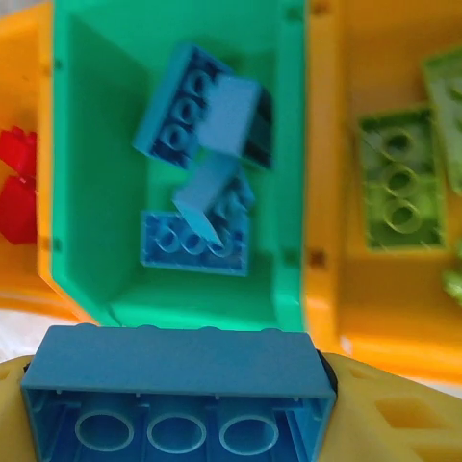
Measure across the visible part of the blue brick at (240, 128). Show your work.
Actual size ≈ 3.3 cm
Edge pixels: (231, 155), (256, 81)
Size in pixels = sqrt((256 - 231)^2 + (155 - 81)^2) = 78 px
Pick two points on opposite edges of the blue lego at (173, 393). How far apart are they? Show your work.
Actual size ≈ 6.1 cm
Edge pixels: (23, 393), (335, 393)
Size in pixels = 335 - 23 = 312 px
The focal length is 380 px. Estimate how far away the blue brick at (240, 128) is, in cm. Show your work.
Depth = focal length * actual size / size in pixels = 380 * 3.3 / 78 = 16.1 cm
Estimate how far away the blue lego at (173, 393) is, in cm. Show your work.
Depth = focal length * actual size / size in pixels = 380 * 6.1 / 312 = 7.4 cm
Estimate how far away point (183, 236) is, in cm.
21.8
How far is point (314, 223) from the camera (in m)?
0.13
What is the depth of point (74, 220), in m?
0.19
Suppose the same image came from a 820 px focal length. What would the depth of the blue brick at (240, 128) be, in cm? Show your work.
Depth = focal length * actual size / size in pixels = 820 * 3.3 / 78 = 34.7 cm
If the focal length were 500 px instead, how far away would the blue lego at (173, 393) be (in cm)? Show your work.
Depth = focal length * actual size / size in pixels = 500 * 6.1 / 312 = 9.8 cm
